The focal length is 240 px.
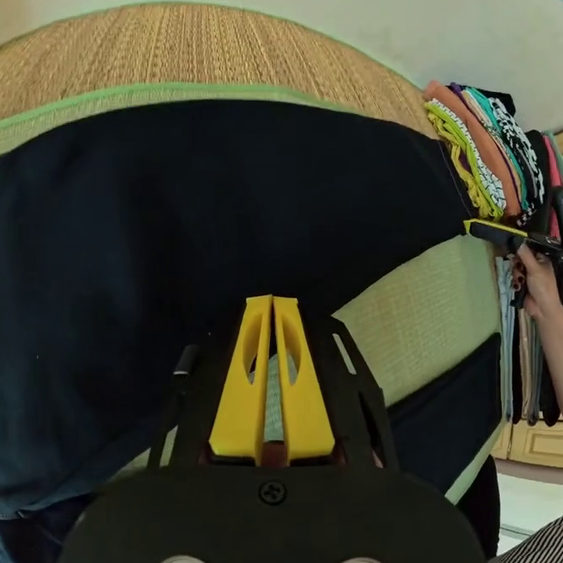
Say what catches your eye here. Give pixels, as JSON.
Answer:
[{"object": "green woven mat", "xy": [415, 313]}, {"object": "black pants", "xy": [142, 254]}]

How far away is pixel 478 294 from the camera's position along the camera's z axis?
430mm

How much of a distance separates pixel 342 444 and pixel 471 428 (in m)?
0.525

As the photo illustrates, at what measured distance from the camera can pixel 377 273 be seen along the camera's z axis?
285 millimetres

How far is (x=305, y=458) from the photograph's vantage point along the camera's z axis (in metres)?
0.056

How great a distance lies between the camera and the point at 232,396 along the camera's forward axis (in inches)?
2.82

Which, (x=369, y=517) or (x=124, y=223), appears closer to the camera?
(x=369, y=517)

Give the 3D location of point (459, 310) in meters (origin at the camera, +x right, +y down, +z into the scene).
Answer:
(0.332, 0.044, 0.373)

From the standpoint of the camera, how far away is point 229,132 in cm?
23.0

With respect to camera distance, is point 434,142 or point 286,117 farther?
point 434,142

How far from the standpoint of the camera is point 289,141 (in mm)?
263

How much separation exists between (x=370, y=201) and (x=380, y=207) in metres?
0.019

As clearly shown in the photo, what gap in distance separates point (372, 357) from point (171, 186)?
0.276 metres

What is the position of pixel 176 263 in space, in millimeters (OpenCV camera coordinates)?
(-84, -16, 183)

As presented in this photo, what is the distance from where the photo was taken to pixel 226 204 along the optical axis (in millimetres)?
214

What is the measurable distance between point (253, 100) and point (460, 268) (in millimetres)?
456

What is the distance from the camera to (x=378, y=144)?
345mm

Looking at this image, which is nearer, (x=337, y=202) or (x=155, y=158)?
(x=155, y=158)
